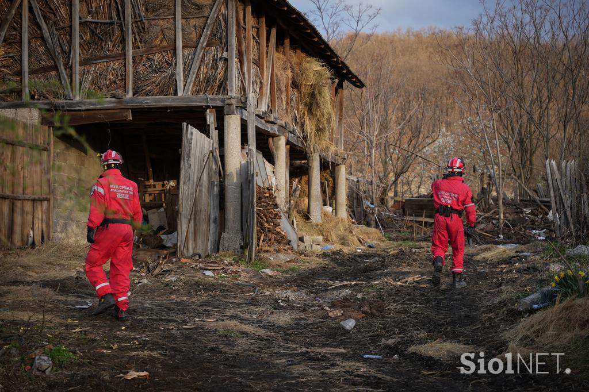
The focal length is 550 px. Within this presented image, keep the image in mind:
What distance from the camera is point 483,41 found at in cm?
2088

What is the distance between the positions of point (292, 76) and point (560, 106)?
39.9 ft

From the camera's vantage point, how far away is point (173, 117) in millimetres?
13383

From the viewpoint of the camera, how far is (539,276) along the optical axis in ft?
25.4

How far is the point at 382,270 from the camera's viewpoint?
11344 mm

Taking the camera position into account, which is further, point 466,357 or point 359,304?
point 359,304

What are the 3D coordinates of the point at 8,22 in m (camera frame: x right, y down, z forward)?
(-6.45, -3.93, 12.47)

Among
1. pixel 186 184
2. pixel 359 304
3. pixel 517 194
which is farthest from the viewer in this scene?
pixel 517 194

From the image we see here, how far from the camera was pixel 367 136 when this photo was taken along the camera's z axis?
26125mm

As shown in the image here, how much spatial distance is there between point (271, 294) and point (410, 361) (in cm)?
379

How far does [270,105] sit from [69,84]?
483 centimetres

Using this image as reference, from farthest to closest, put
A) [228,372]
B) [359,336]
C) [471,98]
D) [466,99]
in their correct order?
[466,99], [471,98], [359,336], [228,372]

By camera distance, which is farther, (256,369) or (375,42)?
(375,42)

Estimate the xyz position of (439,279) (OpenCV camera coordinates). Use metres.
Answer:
(2.25, 1.29, 8.59)

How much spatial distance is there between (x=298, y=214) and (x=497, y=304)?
11526mm

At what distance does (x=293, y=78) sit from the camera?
16281mm

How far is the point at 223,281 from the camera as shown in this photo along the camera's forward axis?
933cm

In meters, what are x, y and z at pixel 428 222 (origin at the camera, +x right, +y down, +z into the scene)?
(5.10, 0.99, 20.95)

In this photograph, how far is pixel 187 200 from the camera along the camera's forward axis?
11.1 meters

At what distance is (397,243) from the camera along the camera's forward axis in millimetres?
18438

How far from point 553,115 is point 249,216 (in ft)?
58.4

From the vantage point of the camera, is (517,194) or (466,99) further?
(466,99)

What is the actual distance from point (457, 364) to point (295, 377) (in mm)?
1440
